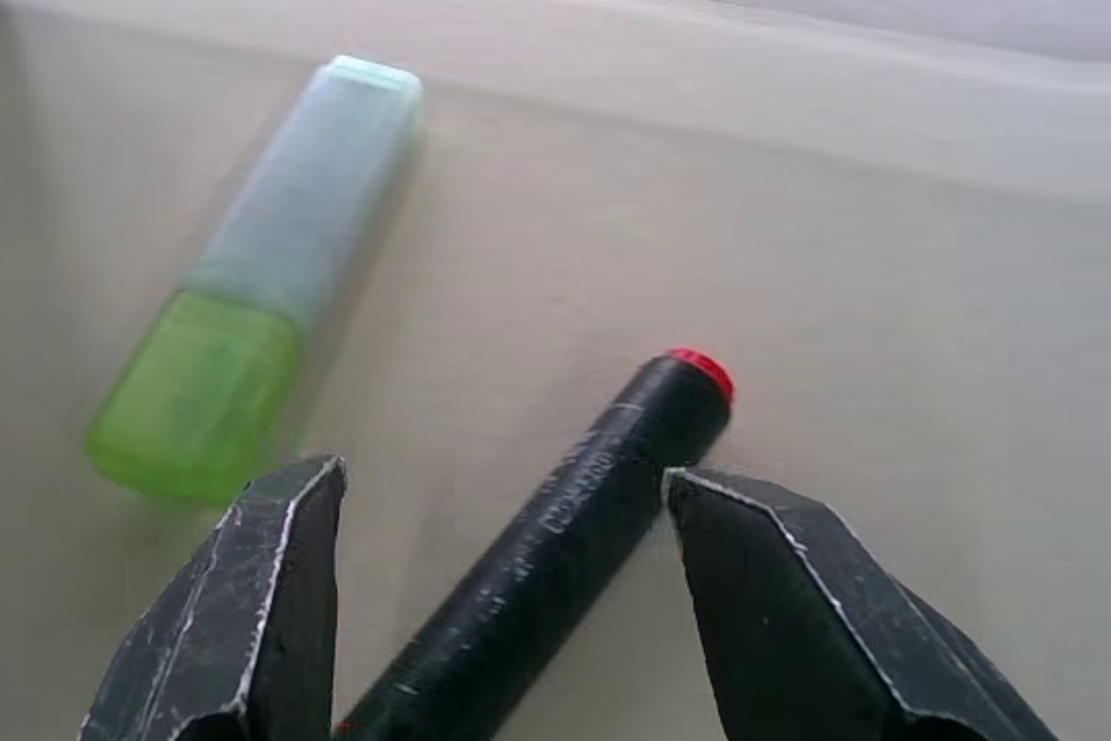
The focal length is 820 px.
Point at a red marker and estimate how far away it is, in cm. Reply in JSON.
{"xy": [527, 593], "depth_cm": 12.0}
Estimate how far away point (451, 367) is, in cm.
14.7
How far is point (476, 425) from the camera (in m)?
0.141
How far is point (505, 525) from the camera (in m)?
0.131
